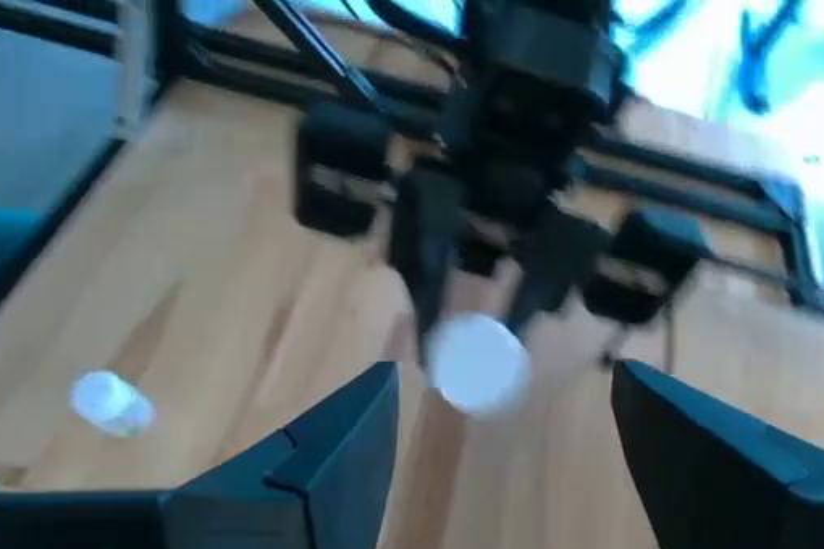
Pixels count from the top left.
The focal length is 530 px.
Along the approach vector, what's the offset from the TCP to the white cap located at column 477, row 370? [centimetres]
Roughly 5.9 centimetres ahead of the tips.
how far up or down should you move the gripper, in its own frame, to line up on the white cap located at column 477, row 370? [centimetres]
Shift 3.1 centimetres down.
